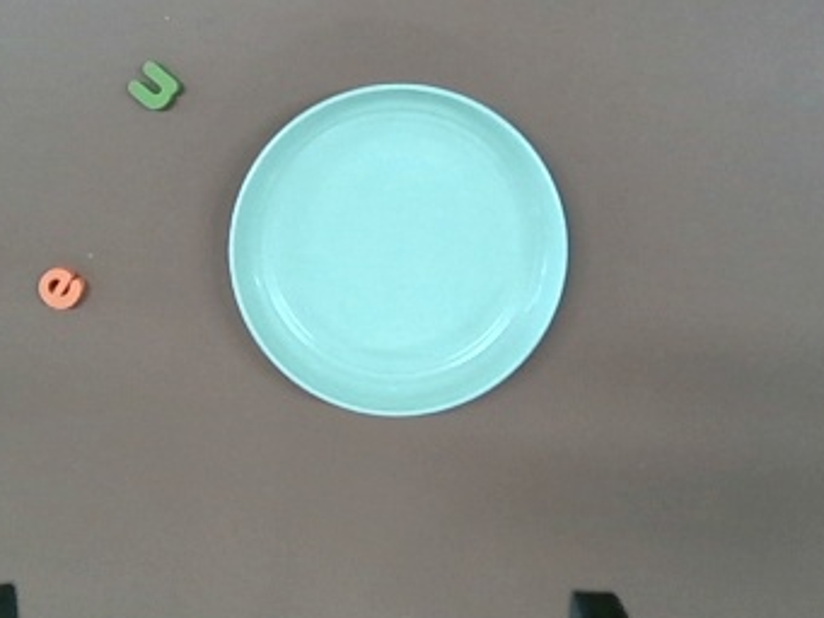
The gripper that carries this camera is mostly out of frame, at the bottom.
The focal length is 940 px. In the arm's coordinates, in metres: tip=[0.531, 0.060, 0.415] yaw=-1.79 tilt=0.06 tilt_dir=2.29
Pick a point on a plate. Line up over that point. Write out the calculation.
Plate: pixel (397, 232)
Going straight down, the gripper lands at: (364, 257)
Gap right in the picture ≈ 0.020 m
Gap up in the picture ≈ 0.015 m
Picture right, in the arm's axes = (cos(yaw), sin(yaw)) = (cos(-1.79), sin(-1.79)) = (-0.217, -0.976)
Picture up, in the arm's axes = (-sin(yaw), cos(yaw)) = (0.976, -0.217)
Move = gap right × picture right + gap up × picture up = 0.020 × (-0.217, -0.976) + 0.015 × (0.976, -0.217) = (0.010, -0.023) m
Target = tip + move = (0.531, 0.060) + (0.010, -0.023) = (0.541, 0.037) m
Length of the move = √(0.010² + (-0.023)²) = 0.025 m
Lined up to begin with (within 0.02 m)? 0.025 ≥ 0.02, so no
